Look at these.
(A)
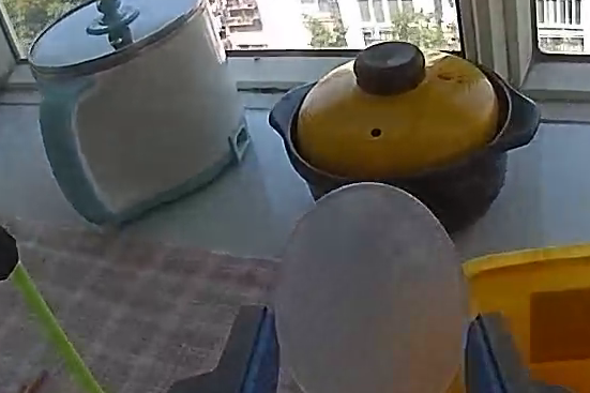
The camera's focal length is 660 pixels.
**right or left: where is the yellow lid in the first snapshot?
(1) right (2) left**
1

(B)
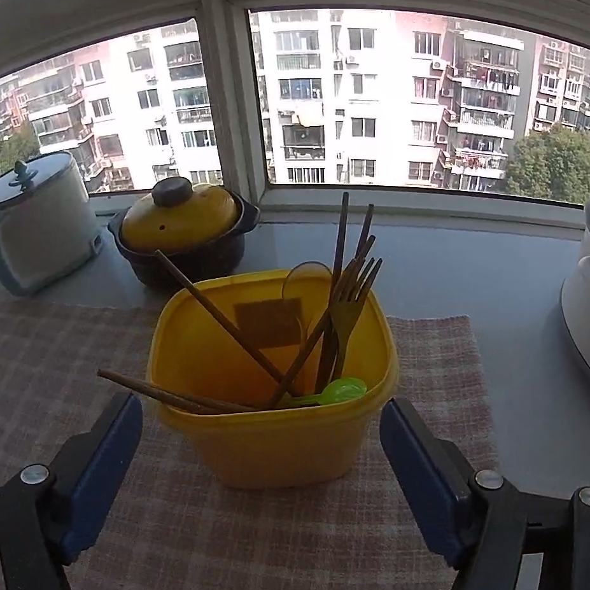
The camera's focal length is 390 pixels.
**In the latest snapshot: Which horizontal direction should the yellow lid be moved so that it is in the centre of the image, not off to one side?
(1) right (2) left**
1

